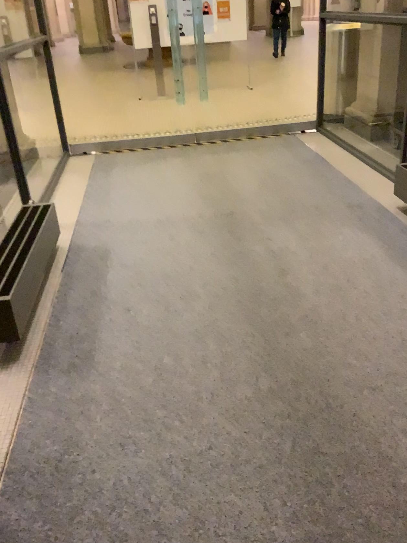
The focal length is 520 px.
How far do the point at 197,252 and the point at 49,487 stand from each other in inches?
66.8

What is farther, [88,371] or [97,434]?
[88,371]

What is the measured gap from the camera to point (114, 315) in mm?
2538

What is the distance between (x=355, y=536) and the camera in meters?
1.44

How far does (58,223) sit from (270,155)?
2.13m

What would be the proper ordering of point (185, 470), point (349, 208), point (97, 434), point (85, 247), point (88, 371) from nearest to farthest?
point (185, 470) < point (97, 434) < point (88, 371) < point (85, 247) < point (349, 208)

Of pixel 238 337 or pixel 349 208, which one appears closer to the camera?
pixel 238 337

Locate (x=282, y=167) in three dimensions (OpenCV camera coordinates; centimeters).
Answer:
(68, -90, 444)

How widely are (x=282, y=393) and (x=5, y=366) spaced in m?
1.19

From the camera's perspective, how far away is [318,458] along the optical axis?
1679 mm

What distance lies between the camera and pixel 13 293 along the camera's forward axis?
2317 mm

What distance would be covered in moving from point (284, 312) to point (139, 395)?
81cm

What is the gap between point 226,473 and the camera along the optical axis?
1.66 metres

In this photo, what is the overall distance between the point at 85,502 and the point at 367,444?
0.91 metres

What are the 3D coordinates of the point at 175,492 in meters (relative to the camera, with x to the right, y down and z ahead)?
(-0.09, 0.68, 1.61)

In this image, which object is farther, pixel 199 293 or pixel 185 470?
pixel 199 293

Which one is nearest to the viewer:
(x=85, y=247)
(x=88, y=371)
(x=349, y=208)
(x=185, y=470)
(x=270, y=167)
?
(x=185, y=470)

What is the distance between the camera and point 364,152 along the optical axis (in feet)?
15.1

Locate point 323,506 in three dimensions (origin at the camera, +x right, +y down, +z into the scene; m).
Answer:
(0.35, 0.68, 1.53)

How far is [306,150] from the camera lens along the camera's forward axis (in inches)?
190

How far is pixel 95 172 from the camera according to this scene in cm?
470

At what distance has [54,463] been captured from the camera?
1746 millimetres

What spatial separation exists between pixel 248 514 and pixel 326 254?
1715 mm
